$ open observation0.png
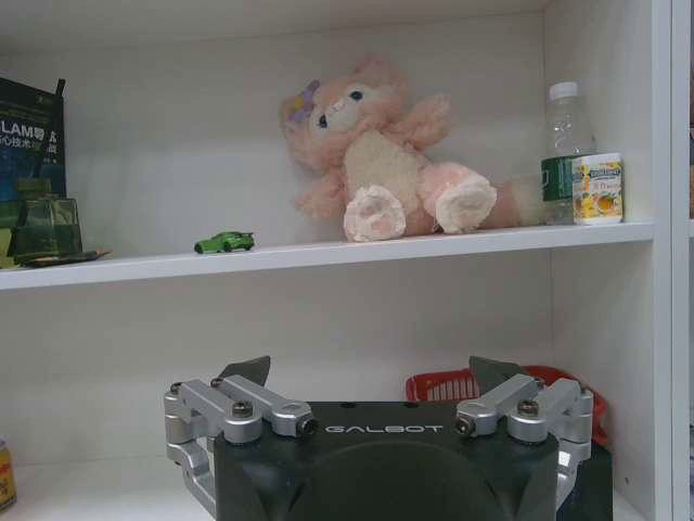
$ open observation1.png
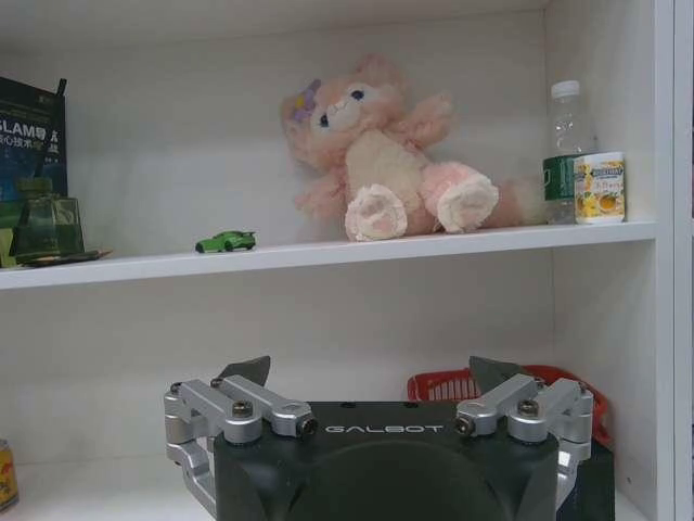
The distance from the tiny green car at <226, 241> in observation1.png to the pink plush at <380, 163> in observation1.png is 22.1 cm.
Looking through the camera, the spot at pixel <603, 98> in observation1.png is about 51.6 cm away.
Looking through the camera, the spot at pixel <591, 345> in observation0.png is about 58.3 cm away.
